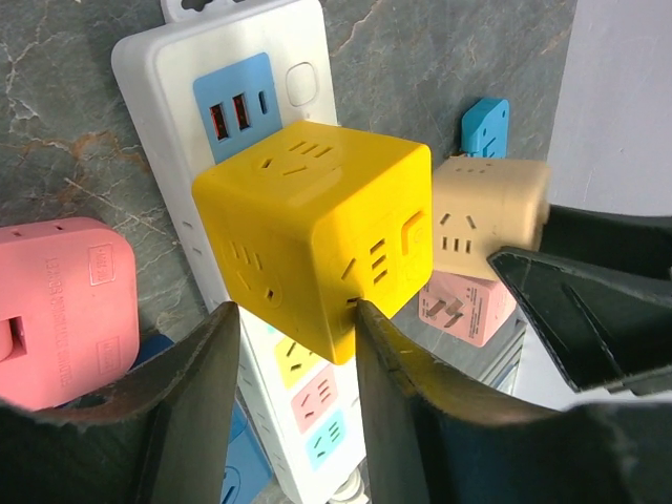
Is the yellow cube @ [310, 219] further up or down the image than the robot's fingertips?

The yellow cube @ [310, 219] is further up in the image.

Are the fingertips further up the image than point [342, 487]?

Yes.

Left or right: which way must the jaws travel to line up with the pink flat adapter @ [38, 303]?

Going by the photo, left.

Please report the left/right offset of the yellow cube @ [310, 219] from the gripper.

Maybe 0.5 centimetres to the right.

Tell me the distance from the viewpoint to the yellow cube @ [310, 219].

Somewhere near 12.1 centimetres.

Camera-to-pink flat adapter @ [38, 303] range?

Maybe 14.7 centimetres.

